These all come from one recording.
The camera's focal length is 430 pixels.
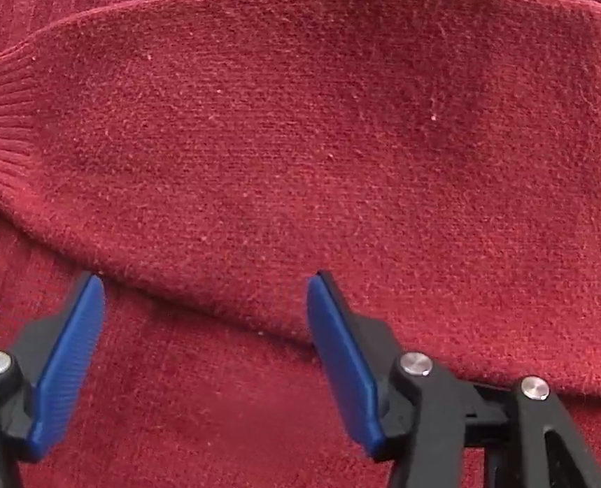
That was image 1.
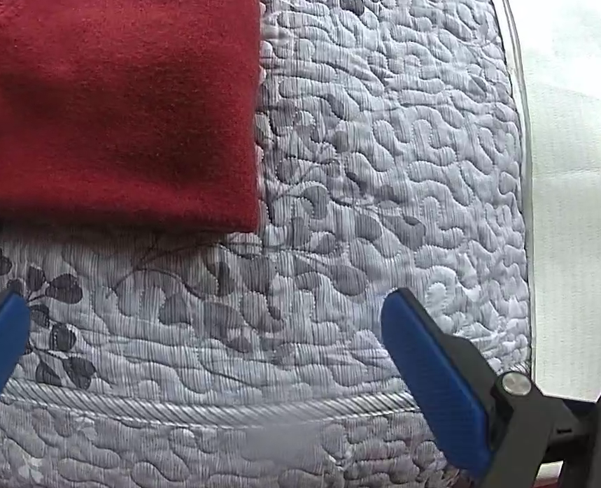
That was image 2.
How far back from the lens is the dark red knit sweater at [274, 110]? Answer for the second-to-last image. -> Roughly 15.4 cm from the viewpoint.
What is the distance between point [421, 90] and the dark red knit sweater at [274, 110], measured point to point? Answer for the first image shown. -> Looks like 5.6 cm.
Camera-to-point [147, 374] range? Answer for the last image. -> Somewhere near 26.9 cm.
